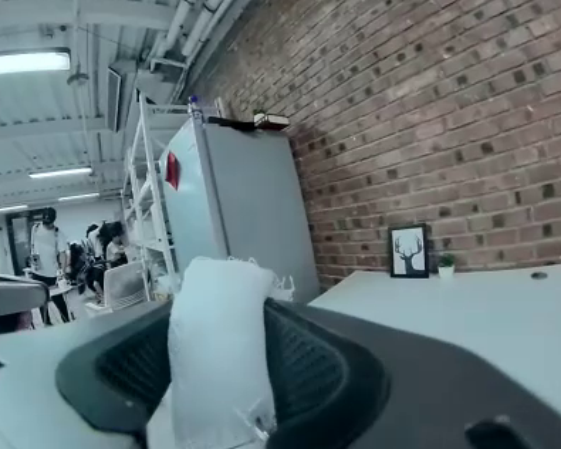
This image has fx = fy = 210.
depth to the surface at <316, 284>: 115.9 centimetres
depth difference (the surface at <108, 260> farther than the surface at <337, 259>): 239.0 centimetres
depth to the surface at <348, 233>: 107.0 centimetres
